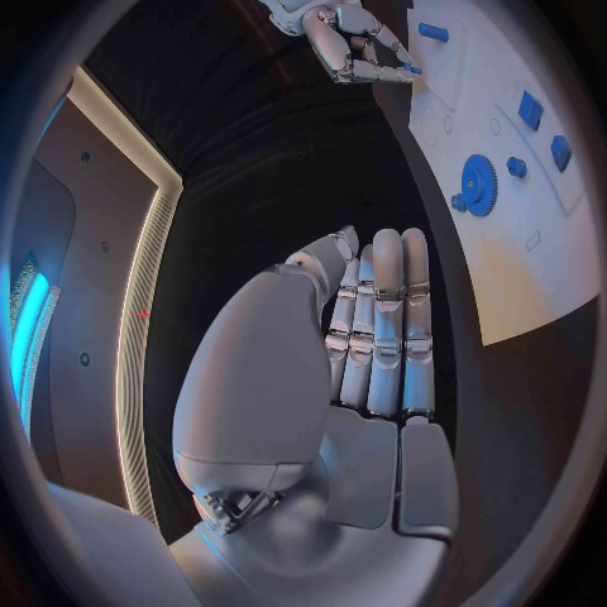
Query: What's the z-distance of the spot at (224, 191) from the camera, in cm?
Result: 103.4 cm
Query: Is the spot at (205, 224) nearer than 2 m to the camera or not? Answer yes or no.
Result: Yes
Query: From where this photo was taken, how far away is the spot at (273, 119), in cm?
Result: 98.8 cm
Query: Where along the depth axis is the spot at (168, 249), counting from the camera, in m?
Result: 1.172 m
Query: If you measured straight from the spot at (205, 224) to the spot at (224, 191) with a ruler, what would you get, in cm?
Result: 22.8 cm
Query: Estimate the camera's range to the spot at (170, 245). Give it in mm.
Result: 1175 mm
